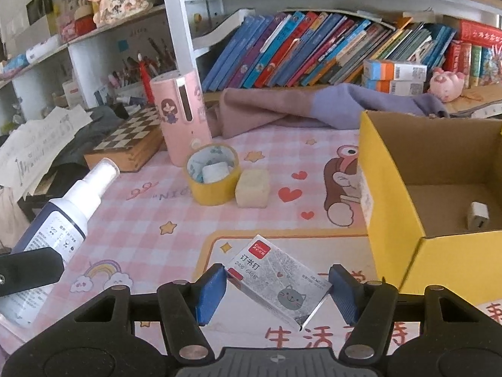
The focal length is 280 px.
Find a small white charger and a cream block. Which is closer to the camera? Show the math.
Small white charger: pixel (478, 215), depth ≈ 29.1 cm
Cream block: pixel (252, 189), depth ≈ 37.4 cm
Compare the depths: 29.1 < 37.4
Answer: small white charger
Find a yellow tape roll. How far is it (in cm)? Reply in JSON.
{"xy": [212, 175], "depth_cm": 41.3}
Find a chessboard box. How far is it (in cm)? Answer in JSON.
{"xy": [129, 142], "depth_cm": 49.7}
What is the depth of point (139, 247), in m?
0.347
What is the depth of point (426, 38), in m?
0.527
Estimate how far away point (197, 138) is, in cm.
46.8
